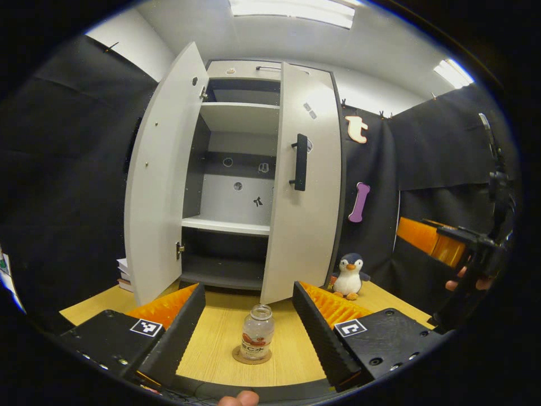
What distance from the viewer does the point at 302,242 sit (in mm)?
427

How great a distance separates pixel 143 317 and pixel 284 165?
38.2 cm

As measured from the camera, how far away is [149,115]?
0.725 ft

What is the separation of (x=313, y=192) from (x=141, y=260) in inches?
16.14

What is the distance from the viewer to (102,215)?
649 millimetres

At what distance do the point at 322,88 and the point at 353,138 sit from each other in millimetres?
654

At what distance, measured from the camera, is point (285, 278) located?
15.87 inches

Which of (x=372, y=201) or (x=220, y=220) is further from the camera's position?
(x=372, y=201)

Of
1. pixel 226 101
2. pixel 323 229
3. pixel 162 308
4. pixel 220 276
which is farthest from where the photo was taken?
pixel 226 101

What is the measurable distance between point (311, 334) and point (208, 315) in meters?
0.512

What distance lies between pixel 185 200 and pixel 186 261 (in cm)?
26.7

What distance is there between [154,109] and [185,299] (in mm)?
330

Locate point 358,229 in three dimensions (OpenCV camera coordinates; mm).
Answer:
(545, 179, 1027)

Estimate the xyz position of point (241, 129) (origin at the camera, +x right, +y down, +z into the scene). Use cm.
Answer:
(-11.8, -35.3, 71.2)

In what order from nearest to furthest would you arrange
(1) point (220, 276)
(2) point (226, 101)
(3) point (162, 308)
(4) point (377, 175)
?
1. (3) point (162, 308)
2. (1) point (220, 276)
3. (2) point (226, 101)
4. (4) point (377, 175)

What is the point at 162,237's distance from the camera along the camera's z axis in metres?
0.347

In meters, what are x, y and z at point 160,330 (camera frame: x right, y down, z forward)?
(-0.052, 0.071, 0.055)

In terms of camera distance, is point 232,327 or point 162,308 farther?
point 232,327

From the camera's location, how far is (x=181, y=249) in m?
0.459

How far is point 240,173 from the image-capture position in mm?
755

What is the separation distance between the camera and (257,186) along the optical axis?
76.7 cm

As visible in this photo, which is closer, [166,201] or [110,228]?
[166,201]

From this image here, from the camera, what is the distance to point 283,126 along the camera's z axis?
38.8cm
